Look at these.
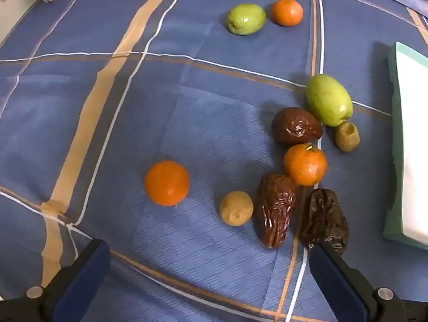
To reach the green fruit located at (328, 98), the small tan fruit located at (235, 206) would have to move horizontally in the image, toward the right.
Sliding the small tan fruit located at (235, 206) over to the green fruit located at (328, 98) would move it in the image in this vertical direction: up.
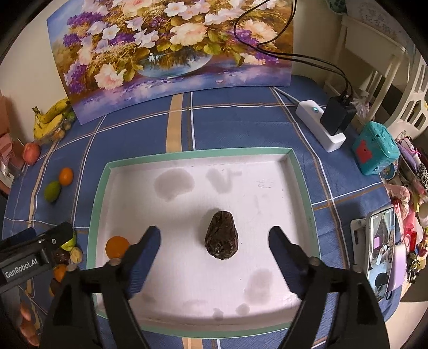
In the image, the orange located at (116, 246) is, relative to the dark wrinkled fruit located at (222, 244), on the left.
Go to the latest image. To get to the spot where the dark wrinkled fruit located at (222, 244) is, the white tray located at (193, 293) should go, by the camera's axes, 3.2 centimetres right, 6.9 centimetres up and 0.3 centimetres back.
